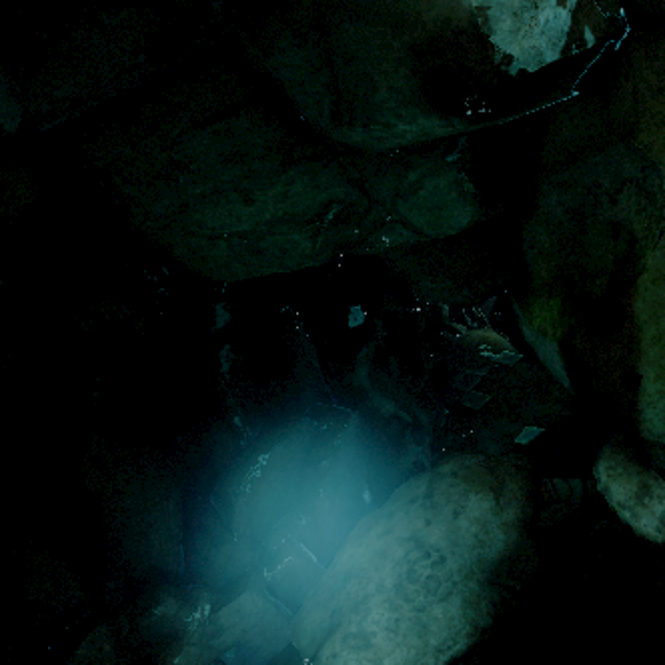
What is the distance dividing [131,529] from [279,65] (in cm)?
1456

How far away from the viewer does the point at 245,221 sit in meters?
11.6

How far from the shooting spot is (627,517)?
30.6 ft

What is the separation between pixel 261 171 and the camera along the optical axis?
1112 cm

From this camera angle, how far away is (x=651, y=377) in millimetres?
8427

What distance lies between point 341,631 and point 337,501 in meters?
9.77

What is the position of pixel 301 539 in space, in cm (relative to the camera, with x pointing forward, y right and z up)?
(2169, -86, -659)

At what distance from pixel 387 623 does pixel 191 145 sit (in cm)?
907

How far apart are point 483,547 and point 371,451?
10.3 m

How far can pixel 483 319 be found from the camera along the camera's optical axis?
1282 inches

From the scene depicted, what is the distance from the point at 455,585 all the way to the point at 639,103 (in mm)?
8959

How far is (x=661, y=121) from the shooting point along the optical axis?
771 cm

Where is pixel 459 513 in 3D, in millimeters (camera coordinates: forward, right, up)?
(13045, 2618, -3580)

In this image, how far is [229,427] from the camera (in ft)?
70.5

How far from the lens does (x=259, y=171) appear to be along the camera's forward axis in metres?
11.1

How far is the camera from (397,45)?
7.75 metres

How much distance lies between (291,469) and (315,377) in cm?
311

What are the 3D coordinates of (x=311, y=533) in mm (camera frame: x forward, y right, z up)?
(21913, -544, -6482)
